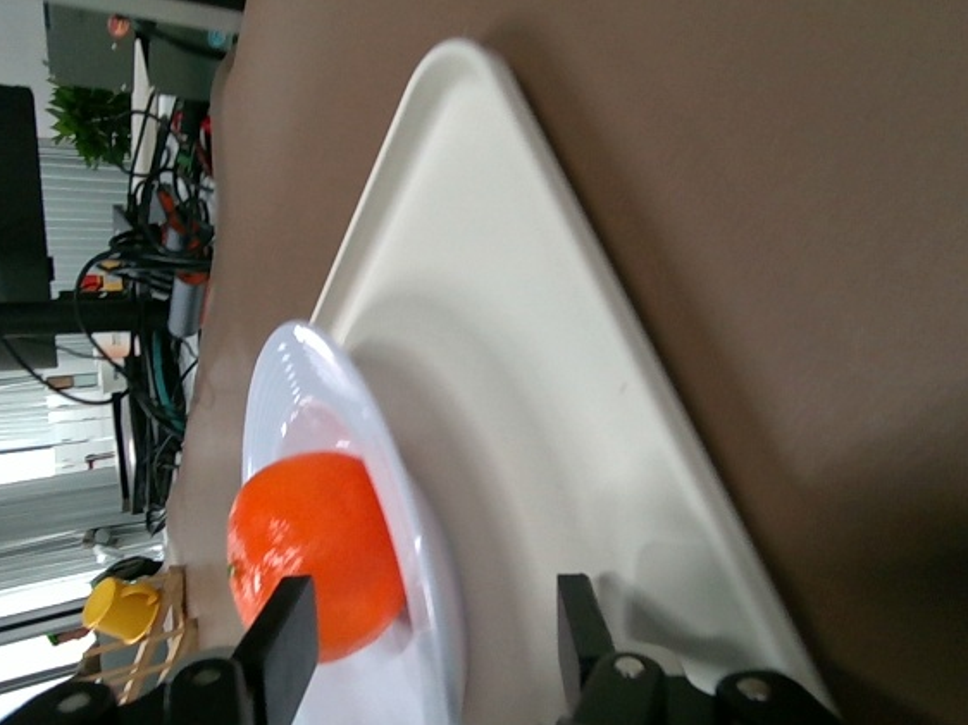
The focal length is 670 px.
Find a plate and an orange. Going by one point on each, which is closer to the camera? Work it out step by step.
Plate: pixel (321, 376), depth: about 23.9 cm
Orange: pixel (310, 546), depth: about 21.7 cm
Comparison: 21.7 < 23.9
Answer: orange
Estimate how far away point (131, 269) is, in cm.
62.4
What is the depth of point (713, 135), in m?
0.131
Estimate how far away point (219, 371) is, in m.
0.593
